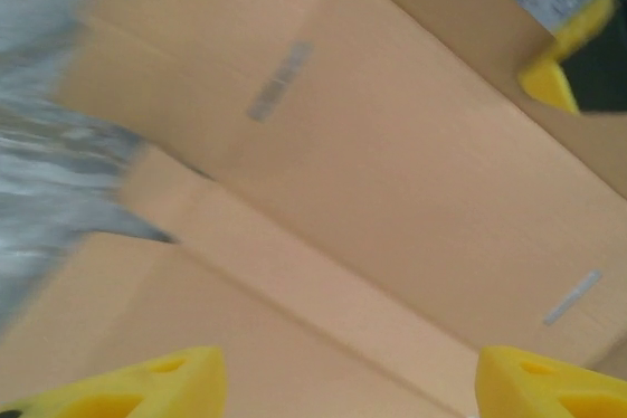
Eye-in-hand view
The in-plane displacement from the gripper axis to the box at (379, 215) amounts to 2.2 cm to the right and 7.3 cm down.
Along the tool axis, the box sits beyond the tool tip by 21.7 cm.
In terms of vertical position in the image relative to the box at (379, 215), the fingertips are further down.
